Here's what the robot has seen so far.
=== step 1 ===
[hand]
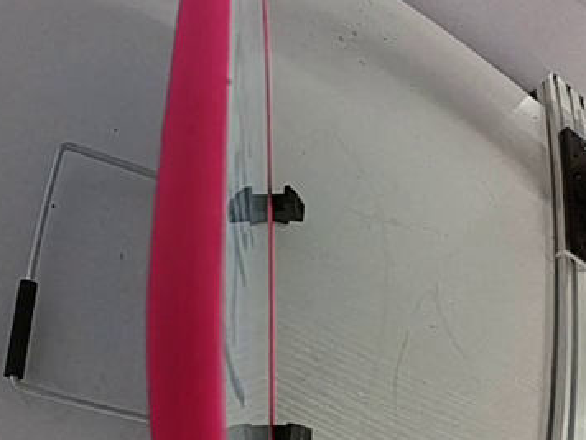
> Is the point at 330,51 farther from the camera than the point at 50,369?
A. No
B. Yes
B
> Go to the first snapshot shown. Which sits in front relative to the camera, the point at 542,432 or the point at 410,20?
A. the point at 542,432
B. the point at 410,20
A
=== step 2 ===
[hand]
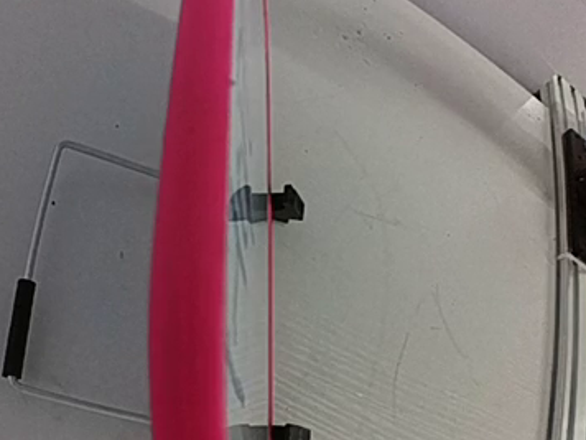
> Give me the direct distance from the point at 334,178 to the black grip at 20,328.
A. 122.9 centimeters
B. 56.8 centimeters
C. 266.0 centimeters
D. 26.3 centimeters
D
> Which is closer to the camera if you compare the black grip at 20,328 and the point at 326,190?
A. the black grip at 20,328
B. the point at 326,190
A
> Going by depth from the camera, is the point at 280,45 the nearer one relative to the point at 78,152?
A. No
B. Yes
A
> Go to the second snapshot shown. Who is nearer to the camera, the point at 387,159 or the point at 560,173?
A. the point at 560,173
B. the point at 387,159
B
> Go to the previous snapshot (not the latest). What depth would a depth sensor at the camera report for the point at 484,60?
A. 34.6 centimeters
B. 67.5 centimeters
B
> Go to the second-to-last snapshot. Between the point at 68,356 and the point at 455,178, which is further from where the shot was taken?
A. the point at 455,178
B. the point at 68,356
A
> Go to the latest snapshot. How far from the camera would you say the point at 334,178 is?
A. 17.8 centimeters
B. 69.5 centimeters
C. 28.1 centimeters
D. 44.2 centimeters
D
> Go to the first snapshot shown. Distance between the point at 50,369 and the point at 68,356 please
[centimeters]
1.3 centimeters
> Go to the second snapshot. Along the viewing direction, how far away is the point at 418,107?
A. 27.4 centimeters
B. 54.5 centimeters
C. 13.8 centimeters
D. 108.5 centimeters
B
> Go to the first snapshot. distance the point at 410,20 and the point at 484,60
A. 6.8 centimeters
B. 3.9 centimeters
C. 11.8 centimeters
C
